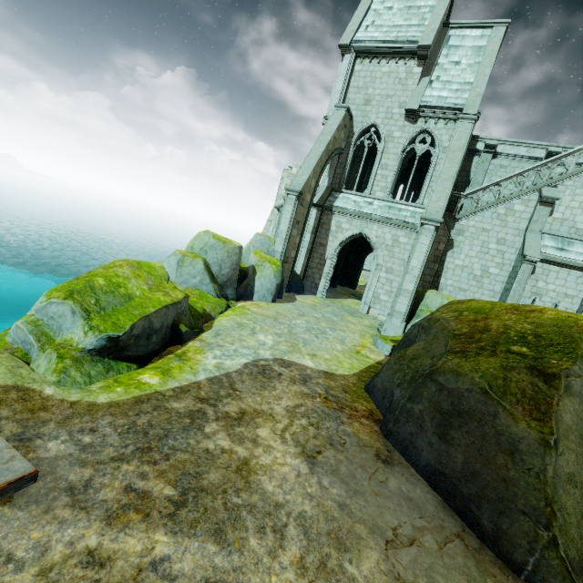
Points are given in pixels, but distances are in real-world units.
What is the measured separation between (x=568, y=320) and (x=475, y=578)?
552 cm

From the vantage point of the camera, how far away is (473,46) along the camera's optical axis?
57.5ft

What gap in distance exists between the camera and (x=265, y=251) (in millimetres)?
15945

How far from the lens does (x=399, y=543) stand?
3.69 metres

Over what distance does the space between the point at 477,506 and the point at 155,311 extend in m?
7.06

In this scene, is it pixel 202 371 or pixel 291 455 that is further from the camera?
pixel 202 371

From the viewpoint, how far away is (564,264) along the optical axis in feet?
48.5

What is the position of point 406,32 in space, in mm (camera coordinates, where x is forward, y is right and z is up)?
(17250, 6819, 15336)

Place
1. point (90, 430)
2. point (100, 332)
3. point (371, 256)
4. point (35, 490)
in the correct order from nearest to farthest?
point (35, 490), point (90, 430), point (100, 332), point (371, 256)

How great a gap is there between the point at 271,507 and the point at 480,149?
22.8 m

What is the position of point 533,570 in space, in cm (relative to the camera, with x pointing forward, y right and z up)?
(361, 299, -346)

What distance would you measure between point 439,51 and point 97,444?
24.6 m

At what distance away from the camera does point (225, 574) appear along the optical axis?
2857 millimetres

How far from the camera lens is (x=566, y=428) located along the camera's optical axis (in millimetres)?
4586

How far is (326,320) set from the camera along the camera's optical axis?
13.9m

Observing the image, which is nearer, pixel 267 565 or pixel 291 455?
pixel 267 565

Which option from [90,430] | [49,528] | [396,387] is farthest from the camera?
[396,387]

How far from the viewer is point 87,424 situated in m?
4.15

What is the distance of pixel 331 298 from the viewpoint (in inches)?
810

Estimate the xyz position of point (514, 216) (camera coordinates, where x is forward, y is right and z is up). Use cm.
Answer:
(1639, 1252, 423)

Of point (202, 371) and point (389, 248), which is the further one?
point (389, 248)

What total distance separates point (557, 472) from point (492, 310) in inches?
157

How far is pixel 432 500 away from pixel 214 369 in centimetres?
472
